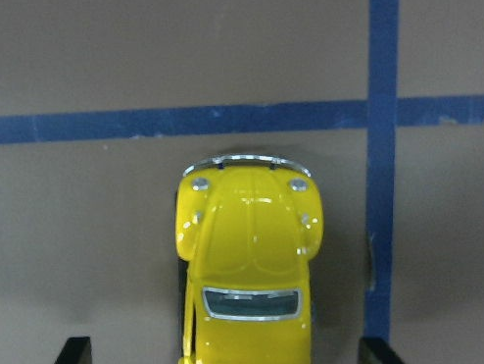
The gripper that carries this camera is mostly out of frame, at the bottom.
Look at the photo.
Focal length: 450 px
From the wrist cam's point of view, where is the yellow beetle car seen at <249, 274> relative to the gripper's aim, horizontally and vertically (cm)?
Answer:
Right: 0.7 cm; up: 3.2 cm
